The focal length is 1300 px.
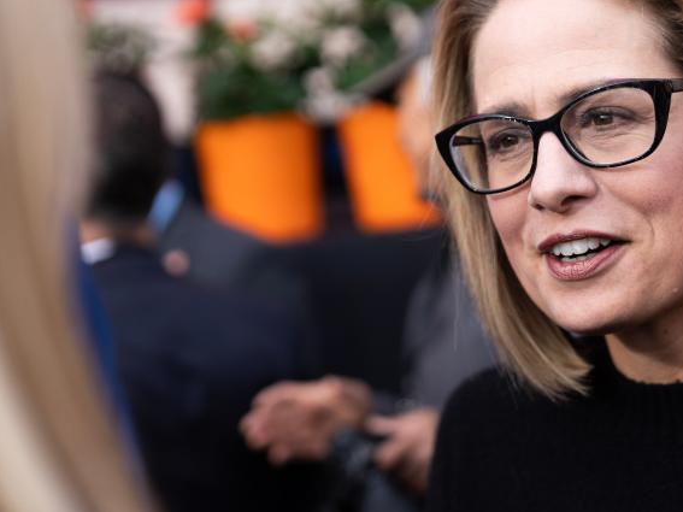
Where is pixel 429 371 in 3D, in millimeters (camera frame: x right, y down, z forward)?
(164, 215, 2425)

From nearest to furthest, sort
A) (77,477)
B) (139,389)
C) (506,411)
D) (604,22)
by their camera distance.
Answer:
(77,477)
(604,22)
(506,411)
(139,389)

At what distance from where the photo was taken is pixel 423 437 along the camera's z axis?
2.36 m

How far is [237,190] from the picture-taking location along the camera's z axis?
13.4ft

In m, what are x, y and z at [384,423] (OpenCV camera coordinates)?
(0.08, 0.31, 2.44)

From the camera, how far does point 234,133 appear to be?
4.05m

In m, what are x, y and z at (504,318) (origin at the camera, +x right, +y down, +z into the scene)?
(0.22, 0.09, 1.76)

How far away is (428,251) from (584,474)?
2.27m

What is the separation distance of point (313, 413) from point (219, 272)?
4.46ft

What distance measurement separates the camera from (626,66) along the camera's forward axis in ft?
4.88

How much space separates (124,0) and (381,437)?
379 centimetres

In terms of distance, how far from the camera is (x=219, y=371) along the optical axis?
266 cm

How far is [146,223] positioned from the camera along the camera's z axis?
9.39 ft

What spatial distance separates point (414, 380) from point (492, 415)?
0.80 m

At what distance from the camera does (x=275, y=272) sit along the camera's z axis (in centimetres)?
379

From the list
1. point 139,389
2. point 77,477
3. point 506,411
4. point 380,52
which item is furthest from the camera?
point 380,52

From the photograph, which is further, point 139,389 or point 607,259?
point 139,389

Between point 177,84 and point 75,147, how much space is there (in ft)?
16.7

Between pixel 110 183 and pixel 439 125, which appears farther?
pixel 110 183

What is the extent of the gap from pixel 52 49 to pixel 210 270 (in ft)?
9.99

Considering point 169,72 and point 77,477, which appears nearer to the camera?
point 77,477

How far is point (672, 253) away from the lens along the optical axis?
4.90ft

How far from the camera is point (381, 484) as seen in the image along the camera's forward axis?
251cm
